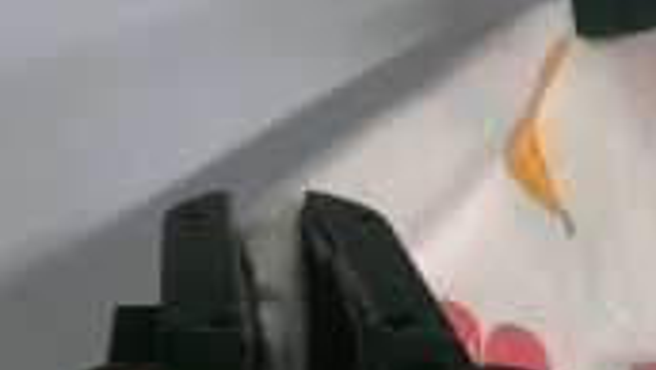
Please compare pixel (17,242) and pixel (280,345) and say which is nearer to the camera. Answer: Pixel (280,345).
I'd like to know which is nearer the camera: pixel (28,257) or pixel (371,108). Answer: Pixel (28,257).
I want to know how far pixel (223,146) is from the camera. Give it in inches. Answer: 6.7 inches.
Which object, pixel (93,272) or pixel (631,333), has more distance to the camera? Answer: Pixel (631,333).
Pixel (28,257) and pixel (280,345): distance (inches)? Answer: 2.3 inches.
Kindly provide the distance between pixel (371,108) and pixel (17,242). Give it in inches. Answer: 3.8 inches.
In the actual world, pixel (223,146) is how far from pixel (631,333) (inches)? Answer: 3.7 inches.
